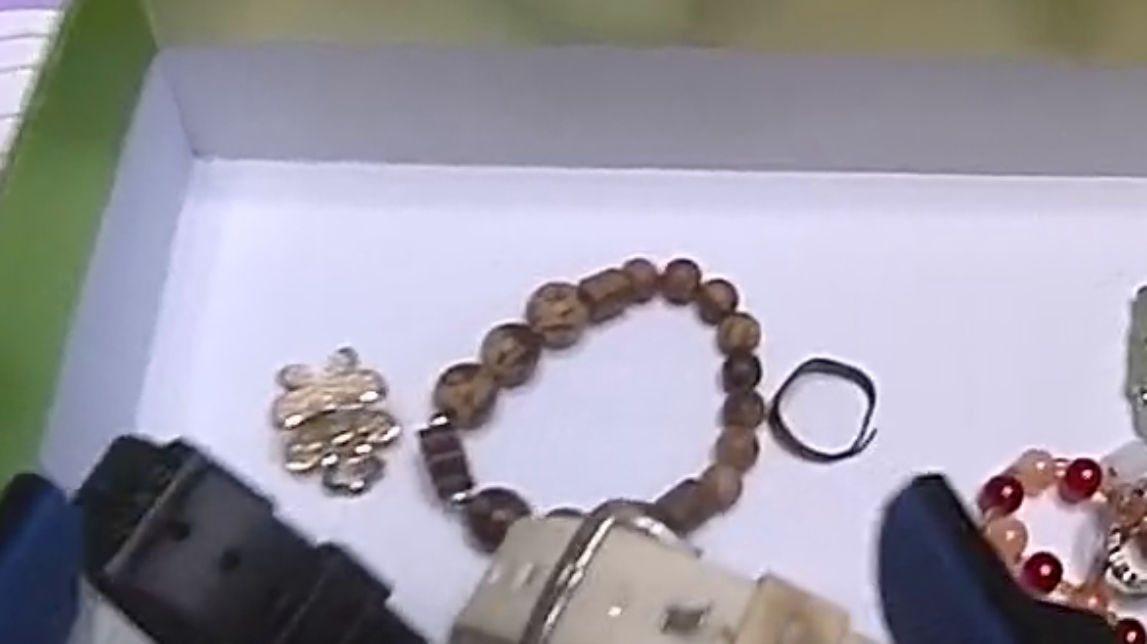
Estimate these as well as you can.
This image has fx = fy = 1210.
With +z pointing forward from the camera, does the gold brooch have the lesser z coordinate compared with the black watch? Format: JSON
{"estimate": "no"}
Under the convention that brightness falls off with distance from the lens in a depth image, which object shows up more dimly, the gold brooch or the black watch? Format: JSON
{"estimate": "the gold brooch"}
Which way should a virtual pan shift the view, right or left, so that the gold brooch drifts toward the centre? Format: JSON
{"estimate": "left"}
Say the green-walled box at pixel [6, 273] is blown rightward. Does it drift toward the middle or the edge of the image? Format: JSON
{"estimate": "the middle"}
